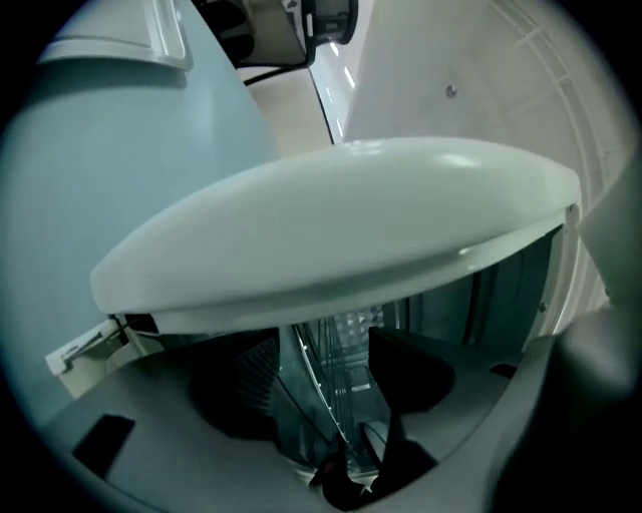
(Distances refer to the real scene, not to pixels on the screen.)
Work out how far the spot at pixel (317, 142) is from the spot at pixel (294, 127).
Answer:
approximately 13.0 centimetres
What's the distance to the spot at pixel (245, 156) from the camera position?
Answer:
approximately 23.7 centimetres
depth of the spot at pixel (324, 131)
Answer:
approximately 55.3 centimetres
Estimate the true distance between the spot at pixel (252, 137) and the spot at pixel (245, 156).
Answer:
approximately 10.5 centimetres
As seen in the photo, which lies farther from the camera: the spot at pixel (228, 141) or the spot at pixel (317, 142)?
Answer:
the spot at pixel (317, 142)
